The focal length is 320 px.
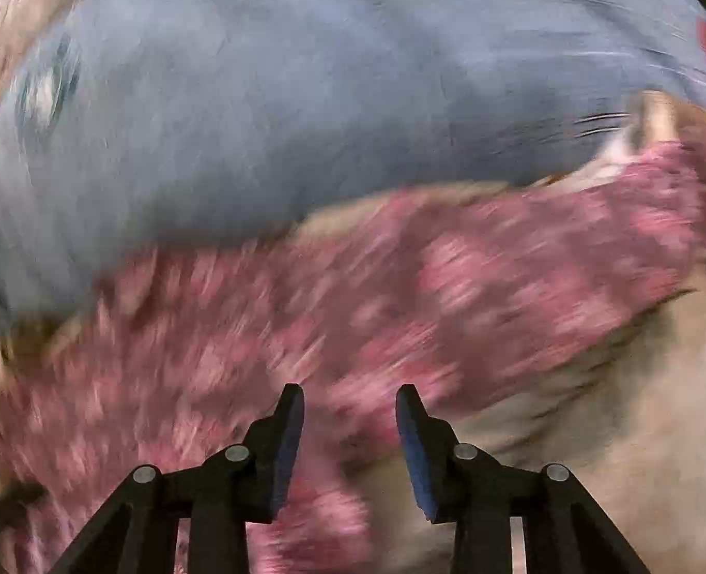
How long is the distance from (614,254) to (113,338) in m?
0.43

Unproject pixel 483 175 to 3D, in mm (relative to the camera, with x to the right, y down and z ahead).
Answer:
(107, -93, 236)

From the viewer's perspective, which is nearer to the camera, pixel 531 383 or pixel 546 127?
pixel 531 383

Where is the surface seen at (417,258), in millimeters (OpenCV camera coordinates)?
(43, -19, 210)

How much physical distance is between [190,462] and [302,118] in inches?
9.55

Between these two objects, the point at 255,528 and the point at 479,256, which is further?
the point at 479,256

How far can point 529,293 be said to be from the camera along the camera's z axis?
167 millimetres

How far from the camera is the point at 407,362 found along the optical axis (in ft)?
0.50

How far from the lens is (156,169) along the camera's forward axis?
0.23 meters

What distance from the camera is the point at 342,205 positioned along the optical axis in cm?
26.1

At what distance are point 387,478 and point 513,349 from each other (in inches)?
3.45

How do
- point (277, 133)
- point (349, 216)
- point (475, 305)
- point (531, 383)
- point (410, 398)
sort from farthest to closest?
point (349, 216) → point (277, 133) → point (475, 305) → point (531, 383) → point (410, 398)

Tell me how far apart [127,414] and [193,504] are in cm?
20.0

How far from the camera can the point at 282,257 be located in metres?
0.26

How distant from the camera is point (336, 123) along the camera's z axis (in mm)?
215

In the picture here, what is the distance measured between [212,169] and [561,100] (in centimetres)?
29.6

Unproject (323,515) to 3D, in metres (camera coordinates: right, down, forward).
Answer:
(-0.012, 0.097, 0.110)

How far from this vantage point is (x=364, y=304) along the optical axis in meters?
0.19

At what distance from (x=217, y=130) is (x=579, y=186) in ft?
1.02

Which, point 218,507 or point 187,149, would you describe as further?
point 187,149

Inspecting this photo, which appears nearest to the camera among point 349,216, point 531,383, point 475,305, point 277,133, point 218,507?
point 218,507

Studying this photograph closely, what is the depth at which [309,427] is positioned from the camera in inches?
5.60

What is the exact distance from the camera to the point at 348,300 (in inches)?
7.70
